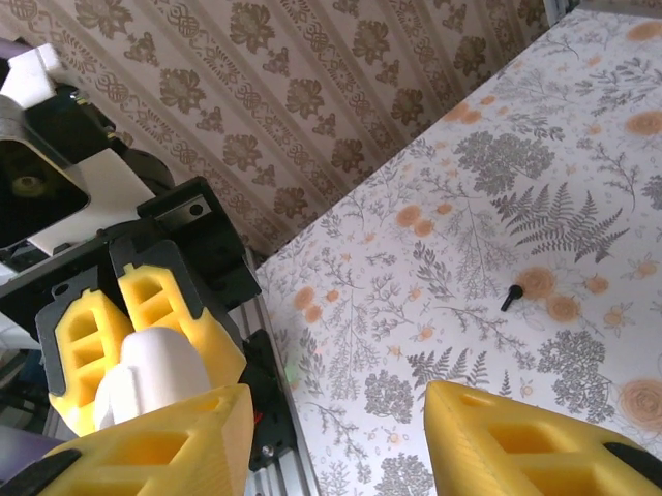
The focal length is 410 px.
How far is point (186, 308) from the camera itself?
5.71 inches

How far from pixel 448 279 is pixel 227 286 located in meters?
0.356

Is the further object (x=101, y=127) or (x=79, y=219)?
(x=79, y=219)

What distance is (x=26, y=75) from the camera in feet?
0.465

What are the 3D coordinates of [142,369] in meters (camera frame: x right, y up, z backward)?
(-0.051, -0.032, -0.106)

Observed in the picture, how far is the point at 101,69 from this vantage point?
56.5 centimetres

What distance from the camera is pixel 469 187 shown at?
1.856 feet

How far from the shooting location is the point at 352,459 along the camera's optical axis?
43.6 centimetres

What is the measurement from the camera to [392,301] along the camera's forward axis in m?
0.528

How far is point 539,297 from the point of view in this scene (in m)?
0.422

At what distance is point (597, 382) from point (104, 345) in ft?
1.263

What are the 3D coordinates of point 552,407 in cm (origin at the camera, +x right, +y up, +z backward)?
(19.6, -14.3, -35.8)

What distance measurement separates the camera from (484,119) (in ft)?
2.070

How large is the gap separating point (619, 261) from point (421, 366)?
0.746 feet

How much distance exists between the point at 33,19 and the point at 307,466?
651 millimetres

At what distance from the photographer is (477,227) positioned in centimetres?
51.8

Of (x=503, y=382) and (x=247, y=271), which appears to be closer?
(x=247, y=271)

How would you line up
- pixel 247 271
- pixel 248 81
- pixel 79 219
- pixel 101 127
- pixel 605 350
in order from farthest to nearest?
pixel 248 81
pixel 605 350
pixel 247 271
pixel 79 219
pixel 101 127

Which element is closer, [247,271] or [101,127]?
[101,127]

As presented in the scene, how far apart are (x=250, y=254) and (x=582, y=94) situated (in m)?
0.602

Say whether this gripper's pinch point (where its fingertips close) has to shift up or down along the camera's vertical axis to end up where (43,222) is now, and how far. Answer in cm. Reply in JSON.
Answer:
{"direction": "up", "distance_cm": 4.5}

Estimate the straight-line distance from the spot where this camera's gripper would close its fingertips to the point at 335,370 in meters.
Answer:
0.440

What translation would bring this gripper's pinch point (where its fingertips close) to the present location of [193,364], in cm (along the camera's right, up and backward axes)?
(-4.1, 0.3, -2.1)

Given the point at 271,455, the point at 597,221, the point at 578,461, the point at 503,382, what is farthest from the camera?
the point at 271,455

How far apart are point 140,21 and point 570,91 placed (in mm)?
606

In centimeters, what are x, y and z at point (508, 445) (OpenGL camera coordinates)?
(3.1, -3.6, -7.2)

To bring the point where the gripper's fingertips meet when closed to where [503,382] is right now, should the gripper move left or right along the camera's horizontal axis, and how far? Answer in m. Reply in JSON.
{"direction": "right", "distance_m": 0.165}
